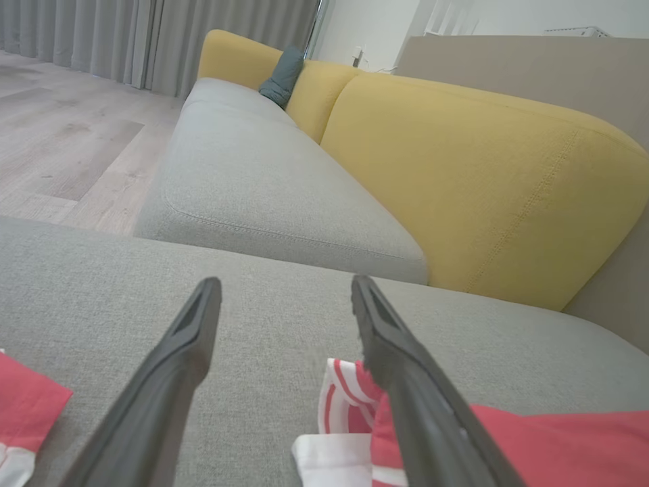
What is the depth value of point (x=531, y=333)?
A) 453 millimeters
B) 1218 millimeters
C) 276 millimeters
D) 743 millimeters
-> A
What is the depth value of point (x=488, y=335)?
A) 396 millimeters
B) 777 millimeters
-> A
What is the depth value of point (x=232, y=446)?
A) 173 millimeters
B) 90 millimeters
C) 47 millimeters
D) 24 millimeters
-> A
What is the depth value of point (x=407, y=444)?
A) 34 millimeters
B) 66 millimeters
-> B
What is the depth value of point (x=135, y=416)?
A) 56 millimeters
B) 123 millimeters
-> A
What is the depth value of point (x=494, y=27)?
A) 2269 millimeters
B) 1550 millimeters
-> B
